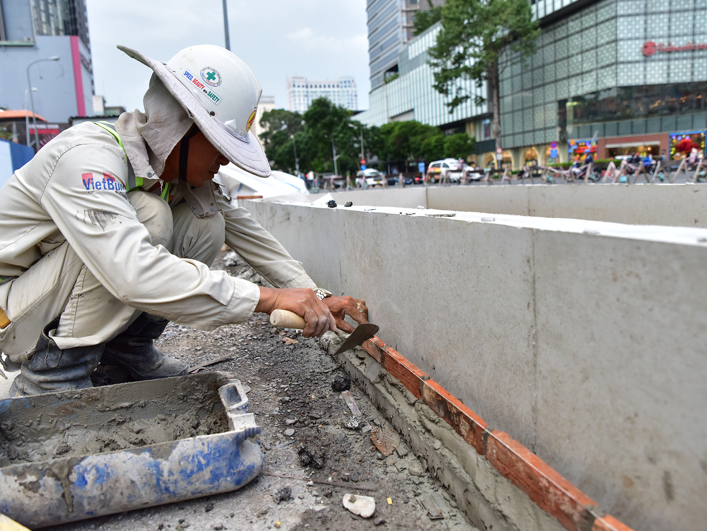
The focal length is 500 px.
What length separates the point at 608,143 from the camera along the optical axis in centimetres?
4010

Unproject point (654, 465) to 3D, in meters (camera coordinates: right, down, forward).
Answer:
(0.70, 0.47, 1.17)

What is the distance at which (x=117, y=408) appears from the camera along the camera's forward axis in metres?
2.24

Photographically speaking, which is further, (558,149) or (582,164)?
(558,149)

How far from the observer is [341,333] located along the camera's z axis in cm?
333

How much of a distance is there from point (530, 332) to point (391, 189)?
27.0 feet

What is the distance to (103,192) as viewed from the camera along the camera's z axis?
185cm

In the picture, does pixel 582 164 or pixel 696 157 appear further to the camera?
pixel 582 164

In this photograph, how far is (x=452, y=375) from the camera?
7.05 feet

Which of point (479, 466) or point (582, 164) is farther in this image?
point (582, 164)

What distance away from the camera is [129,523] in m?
1.76

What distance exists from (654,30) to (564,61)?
22.3 feet

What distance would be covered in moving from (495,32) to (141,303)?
42.3 meters

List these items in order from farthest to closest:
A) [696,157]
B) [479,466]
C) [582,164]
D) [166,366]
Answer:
[582,164] → [696,157] → [166,366] → [479,466]

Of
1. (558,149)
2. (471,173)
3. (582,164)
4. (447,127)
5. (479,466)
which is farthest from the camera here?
(447,127)

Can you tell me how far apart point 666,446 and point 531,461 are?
1.49 ft

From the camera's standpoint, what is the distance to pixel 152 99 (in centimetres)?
211

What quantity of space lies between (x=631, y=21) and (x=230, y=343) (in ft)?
142

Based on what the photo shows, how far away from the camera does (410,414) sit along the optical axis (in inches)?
90.4

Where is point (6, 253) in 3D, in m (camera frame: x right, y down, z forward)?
(-1.46, -0.05, 2.06)

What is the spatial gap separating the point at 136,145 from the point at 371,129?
196 feet

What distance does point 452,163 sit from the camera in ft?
124

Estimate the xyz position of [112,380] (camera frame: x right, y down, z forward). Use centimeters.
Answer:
(-134, 64, 274)
